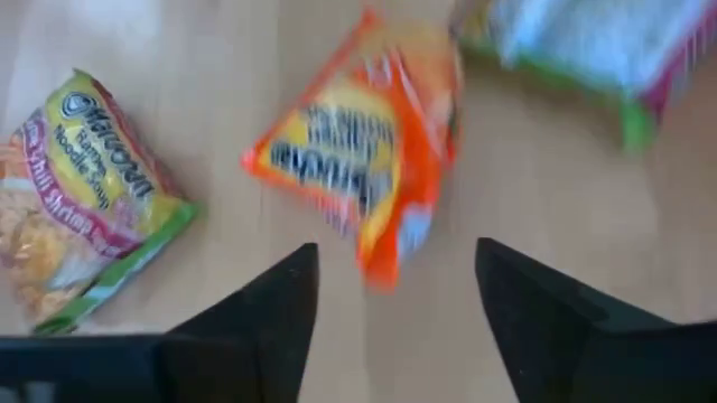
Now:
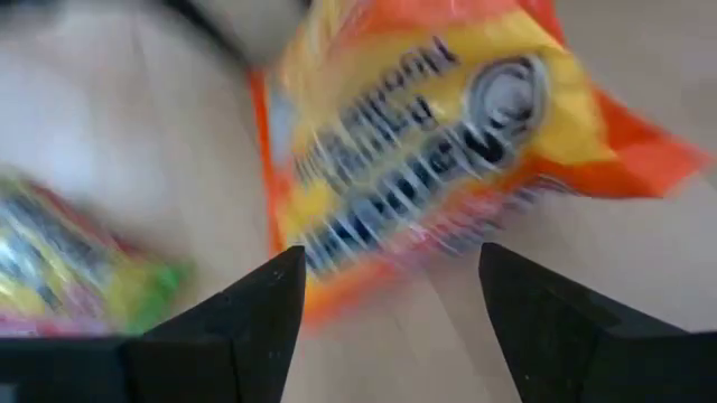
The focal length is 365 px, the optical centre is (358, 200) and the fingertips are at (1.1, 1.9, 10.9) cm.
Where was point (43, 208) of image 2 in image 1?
[105, 113]
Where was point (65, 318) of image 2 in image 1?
[112, 220]
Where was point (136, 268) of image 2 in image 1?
[166, 197]
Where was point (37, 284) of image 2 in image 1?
[94, 180]
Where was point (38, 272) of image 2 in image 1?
[96, 171]
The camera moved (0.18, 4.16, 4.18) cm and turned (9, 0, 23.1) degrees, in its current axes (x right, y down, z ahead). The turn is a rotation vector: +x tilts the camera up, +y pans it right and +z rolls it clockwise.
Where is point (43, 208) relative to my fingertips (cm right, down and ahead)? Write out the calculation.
Same point in image 1: (105, 113)
Lens distortion: small
With the camera's turn undone = (105, 113) rotated by (-9, 0, -23.1) degrees = (103, 275)
Disparity in y = 275 − 208 = 67 px
Pixels from centre = 275 − 200 = 75 px
Depth = (focal length × move down − pixels from centre × move ahead) ÷ disparity = (365 × 4.16 − 75 × 4.18) ÷ 67 = (1518.4 − 313.5) ÷ 67 = 1204.9 ÷ 67 = 18.0 cm
Right of the camera ≈ -15.8 cm
Down from the camera ≈ 0.4 cm
Offset = (right, down, depth) − fingertips = (-15.8, 0.4, 18.0) − (1.1, 1.9, 10.9) = (-16.9, -1.5, 7.1) cm
Between the fingers? no
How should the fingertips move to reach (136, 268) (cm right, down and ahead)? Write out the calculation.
Same point in image 1: (166, 197)
Lens distortion: small
With the camera's turn undone = (166, 197) rotated by (-9, 0, -23.1) degrees = (187, 331)
Disparity in y = 331 − 268 = 63 px
Pixels from centre = 331 − 200 = 131 px
Depth = (focal length × move down − pixels from centre × move ahead) ÷ disparity = (365 × 4.16 − 131 × 4.18) ÷ 63 = (1518.4 − 547.58) ÷ 63 = 970.82 ÷ 63 = 15.4 cm
Right of the camera = (x − centre x) × depth ÷ focal length = (136 − 358) × 15.4 ÷ 365 = -9.4 cm
Down from the camera = (y − centre y) × depth ÷ focal length = (268 − 200) × 15.4 ÷ 365 = 2.9 cm
Offset = (right, down, depth) − fingertips = (-9.4, 2.9, 15.4) − (1.1, 1.9, 10.9) = (-10.5, 1.0, 4.5) cm
Between the fingers? no
